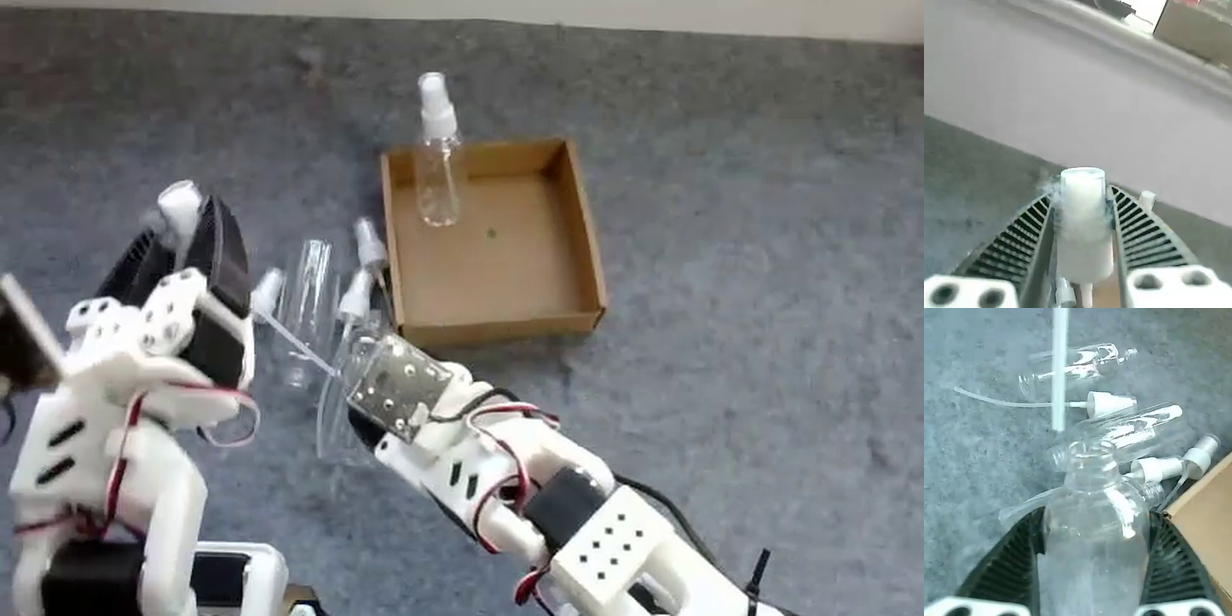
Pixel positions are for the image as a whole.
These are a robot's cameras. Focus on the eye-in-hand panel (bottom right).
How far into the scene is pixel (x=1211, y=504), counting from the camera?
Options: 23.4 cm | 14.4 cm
23.4 cm
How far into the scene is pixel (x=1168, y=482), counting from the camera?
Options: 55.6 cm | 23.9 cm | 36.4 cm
23.9 cm
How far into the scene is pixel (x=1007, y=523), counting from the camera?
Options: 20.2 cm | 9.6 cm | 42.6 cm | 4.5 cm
20.2 cm
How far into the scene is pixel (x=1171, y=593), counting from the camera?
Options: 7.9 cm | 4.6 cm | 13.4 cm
7.9 cm
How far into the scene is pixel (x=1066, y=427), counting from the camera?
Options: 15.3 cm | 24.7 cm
24.7 cm
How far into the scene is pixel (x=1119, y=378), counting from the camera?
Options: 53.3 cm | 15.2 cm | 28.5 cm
28.5 cm
